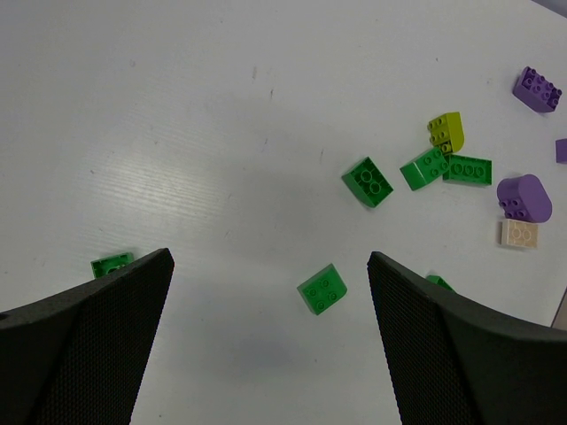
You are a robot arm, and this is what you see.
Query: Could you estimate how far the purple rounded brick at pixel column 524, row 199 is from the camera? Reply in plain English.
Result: The purple rounded brick at pixel column 524, row 199 appears at a camera distance of 413 mm.
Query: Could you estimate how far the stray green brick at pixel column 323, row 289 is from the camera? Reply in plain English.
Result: The stray green brick at pixel column 323, row 289 appears at a camera distance of 354 mm.
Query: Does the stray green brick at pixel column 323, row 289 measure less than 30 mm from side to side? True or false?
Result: False.
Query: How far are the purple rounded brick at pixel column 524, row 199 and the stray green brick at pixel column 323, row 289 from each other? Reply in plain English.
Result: A string stretched from the purple rounded brick at pixel column 524, row 199 to the stray green brick at pixel column 323, row 289 would measure 273 mm.
